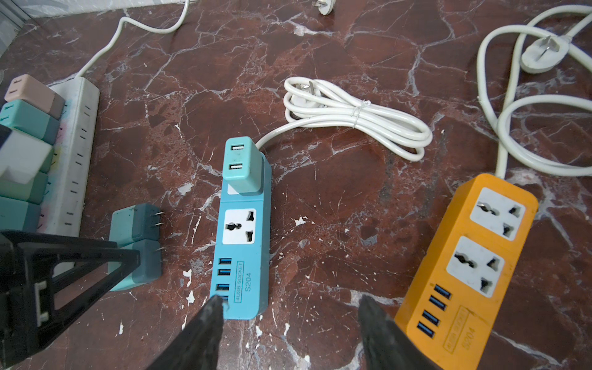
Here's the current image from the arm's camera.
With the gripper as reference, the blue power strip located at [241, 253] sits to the left.
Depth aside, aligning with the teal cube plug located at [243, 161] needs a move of 1.6 inches to the left and 0.9 inches up.
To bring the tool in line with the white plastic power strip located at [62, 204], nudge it left.
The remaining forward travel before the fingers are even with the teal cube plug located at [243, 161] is 4.5 inches.
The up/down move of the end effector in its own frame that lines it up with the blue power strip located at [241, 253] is 2.3 inches down.
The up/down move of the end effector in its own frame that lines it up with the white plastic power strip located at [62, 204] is 2.0 inches down.
